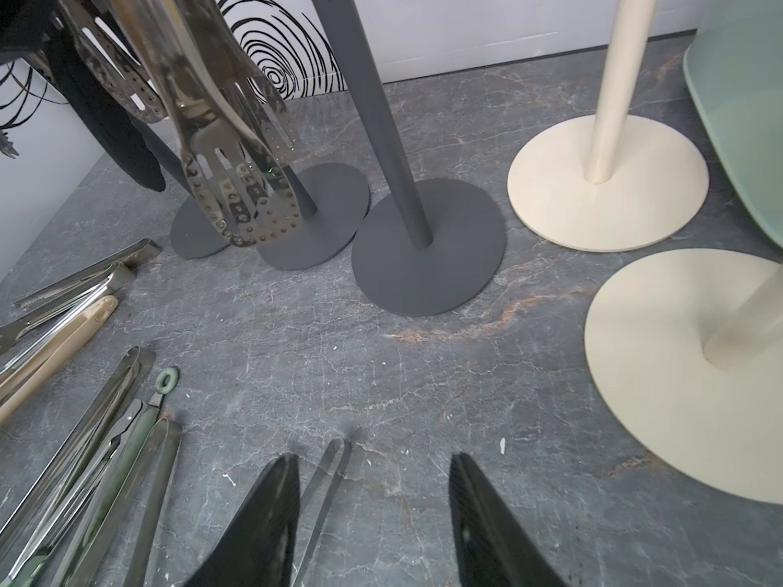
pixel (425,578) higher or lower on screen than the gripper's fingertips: lower
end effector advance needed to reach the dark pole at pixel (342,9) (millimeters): 142
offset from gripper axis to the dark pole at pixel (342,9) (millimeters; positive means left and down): [16, -118]
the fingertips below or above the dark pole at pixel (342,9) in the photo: below
